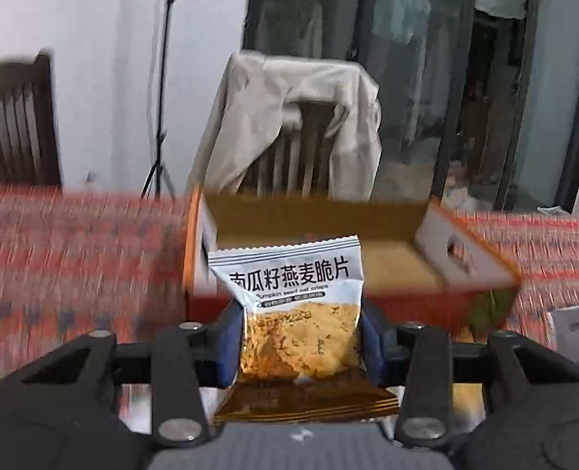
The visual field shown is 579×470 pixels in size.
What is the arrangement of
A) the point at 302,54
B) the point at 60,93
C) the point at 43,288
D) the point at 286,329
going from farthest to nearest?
the point at 302,54
the point at 60,93
the point at 43,288
the point at 286,329

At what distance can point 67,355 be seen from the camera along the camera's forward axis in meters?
0.084

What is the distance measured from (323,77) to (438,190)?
1.283 m

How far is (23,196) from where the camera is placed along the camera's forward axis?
57.8 cm

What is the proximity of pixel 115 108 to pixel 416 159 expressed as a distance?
168.0 centimetres

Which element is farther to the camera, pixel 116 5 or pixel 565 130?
pixel 565 130

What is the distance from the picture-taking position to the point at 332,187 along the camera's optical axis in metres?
1.337

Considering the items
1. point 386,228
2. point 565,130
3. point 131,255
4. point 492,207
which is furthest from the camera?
point 492,207

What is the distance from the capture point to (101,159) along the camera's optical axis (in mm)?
1621

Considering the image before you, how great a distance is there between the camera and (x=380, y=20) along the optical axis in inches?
78.41

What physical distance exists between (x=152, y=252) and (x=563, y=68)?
8.661 ft

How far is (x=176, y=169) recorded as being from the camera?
181.7 cm

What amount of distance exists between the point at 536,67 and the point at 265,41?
5.252ft

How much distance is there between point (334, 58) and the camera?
78.86 inches

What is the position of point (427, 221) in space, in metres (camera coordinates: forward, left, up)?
(0.561, -0.193, 0.017)

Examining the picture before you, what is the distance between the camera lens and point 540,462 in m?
0.046

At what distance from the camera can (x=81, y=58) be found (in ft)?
4.039

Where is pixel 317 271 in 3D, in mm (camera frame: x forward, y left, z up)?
(142, -9, -12)

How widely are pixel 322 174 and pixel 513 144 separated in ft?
5.264

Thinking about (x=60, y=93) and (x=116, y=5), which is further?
(x=116, y=5)

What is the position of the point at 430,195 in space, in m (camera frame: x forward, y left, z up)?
(2.285, -0.804, 0.218)

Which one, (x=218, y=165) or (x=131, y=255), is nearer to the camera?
(x=131, y=255)

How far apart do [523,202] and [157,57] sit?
2331 mm
